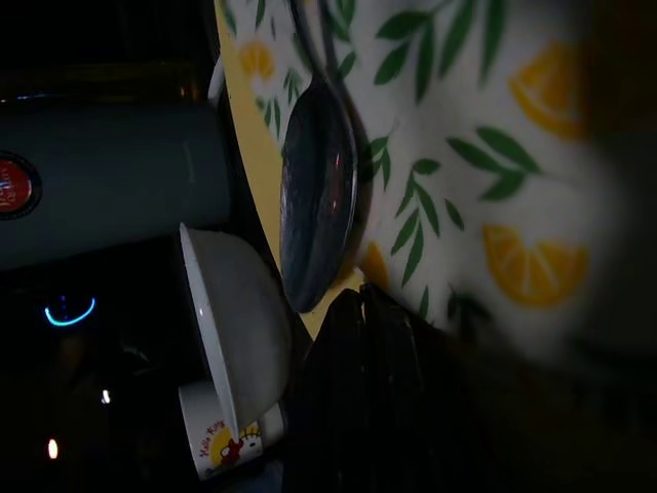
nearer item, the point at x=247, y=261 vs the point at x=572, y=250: The point at x=572, y=250
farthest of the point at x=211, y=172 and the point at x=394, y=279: The point at x=211, y=172
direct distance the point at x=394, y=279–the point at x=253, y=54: 0.107 m
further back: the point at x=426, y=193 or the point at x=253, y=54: The point at x=253, y=54
